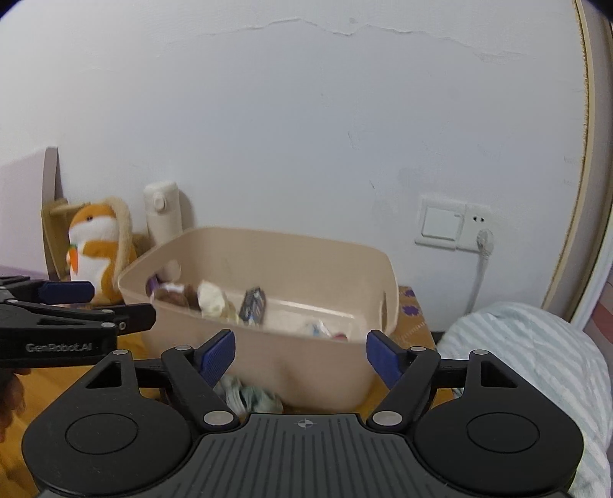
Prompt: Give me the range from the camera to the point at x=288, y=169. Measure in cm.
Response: Approx. 45.2 cm

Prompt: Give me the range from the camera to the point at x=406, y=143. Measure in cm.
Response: Approx. 41.4 cm

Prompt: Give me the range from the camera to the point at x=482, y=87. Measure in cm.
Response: Approx. 34.5 cm

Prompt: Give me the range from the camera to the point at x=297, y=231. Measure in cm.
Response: Approx. 50.1 cm

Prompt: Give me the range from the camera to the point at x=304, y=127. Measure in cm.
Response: Approx. 41.8 cm

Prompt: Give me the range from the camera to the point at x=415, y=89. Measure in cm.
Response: Approx. 36.9 cm

